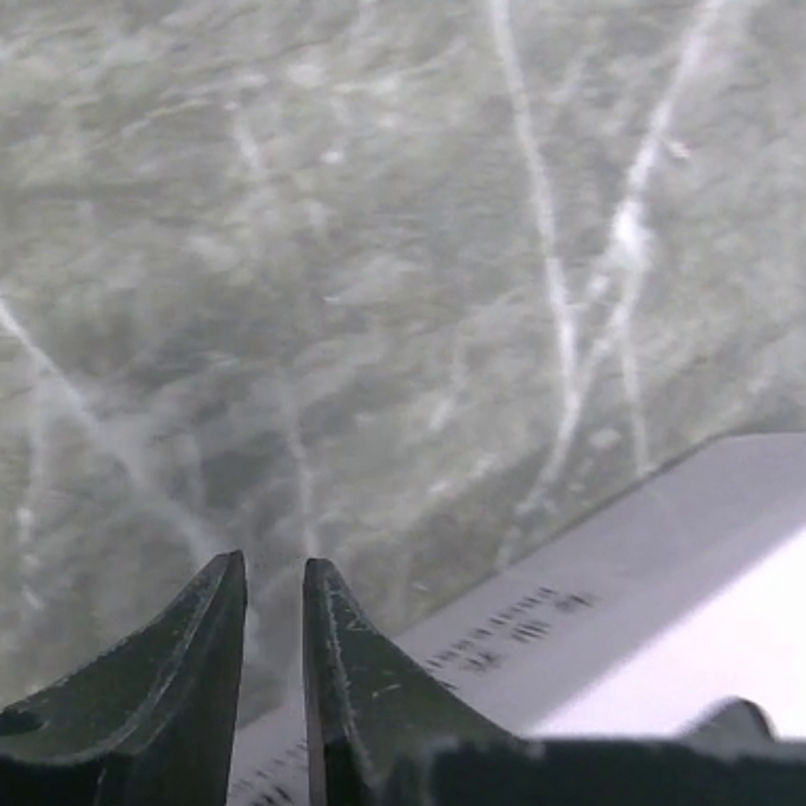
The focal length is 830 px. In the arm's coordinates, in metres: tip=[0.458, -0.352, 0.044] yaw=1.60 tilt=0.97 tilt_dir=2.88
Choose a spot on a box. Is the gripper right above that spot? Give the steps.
Box: at (796, 570)
Going straight down, the gripper lands at: (222, 565)
Offset right in the picture ≈ 0.097 m
Offset up in the picture ≈ 0.001 m
Picture right, in the arm's axes = (cos(yaw), sin(yaw)) = (cos(1.60), sin(1.60)) = (-0.029, 1.000)
Picture up, in the arm's axes = (-sin(yaw), cos(yaw)) = (-1.000, -0.029)
Move = offset right × picture right + offset up × picture up = 0.097 × (-0.029, 1.000) + 0.001 × (-1.000, -0.029) = (-0.004, 0.097) m
New position = tip + move = (0.458, -0.352) + (-0.004, 0.097) = (0.454, -0.255) m
Distance to move = √((-0.004)² + 0.097²) = 0.097 m
Lined up (within 0.02 m)? 0.097 ≥ 0.02, so no
